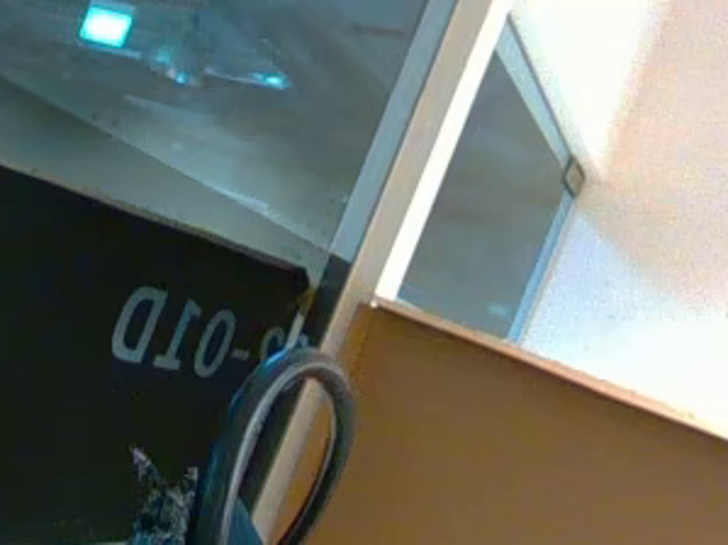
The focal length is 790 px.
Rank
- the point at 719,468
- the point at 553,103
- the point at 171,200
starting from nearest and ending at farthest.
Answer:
the point at 171,200
the point at 719,468
the point at 553,103

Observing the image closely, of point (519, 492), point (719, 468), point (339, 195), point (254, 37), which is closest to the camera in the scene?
point (254, 37)

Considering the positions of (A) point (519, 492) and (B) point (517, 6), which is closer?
(A) point (519, 492)

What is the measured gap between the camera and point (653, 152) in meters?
2.03

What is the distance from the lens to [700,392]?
6.377 feet

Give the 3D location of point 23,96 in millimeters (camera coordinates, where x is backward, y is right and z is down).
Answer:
(-611, -280, -146)

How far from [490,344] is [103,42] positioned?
592mm

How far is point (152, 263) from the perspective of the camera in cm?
80.7

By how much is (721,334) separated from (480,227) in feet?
2.21

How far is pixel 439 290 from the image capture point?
153.0 centimetres

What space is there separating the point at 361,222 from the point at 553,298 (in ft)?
3.32

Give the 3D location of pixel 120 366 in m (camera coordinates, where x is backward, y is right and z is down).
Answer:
(-0.808, -0.257, 0.099)

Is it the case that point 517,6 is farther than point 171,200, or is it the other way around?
point 517,6

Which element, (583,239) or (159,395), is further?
(583,239)

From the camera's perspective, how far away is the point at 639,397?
951 mm

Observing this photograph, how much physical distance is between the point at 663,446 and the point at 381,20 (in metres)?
0.63

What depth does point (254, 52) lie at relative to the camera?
871mm

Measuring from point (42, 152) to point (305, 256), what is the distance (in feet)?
1.64

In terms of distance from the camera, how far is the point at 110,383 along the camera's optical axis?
803mm

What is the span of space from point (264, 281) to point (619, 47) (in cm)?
118.4

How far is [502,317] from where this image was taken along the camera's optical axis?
193.5 centimetres

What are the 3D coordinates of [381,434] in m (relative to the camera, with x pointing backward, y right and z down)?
(-1.101, 0.018, 0.219)

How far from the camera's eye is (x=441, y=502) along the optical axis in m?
1.05
